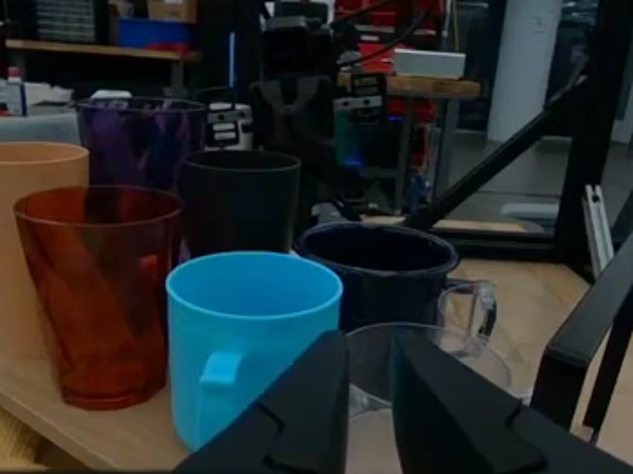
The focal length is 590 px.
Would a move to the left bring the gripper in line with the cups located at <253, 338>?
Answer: yes
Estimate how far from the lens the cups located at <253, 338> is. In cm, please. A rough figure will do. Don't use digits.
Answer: twenty-five centimetres
